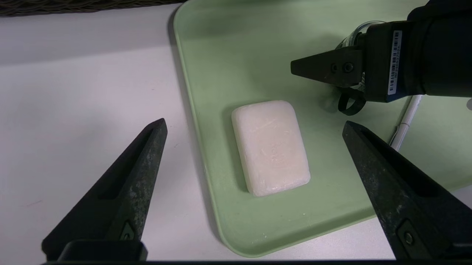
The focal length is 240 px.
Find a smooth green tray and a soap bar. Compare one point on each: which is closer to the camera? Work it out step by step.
Smooth green tray: at (241, 37), depth ≈ 26.7 cm
Soap bar: at (273, 154), depth ≈ 21.9 cm
Compare the depths: 21.9 < 26.7
Closer: soap bar
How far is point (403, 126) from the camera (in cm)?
27.5
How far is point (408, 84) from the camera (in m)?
0.163
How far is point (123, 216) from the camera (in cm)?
7.3
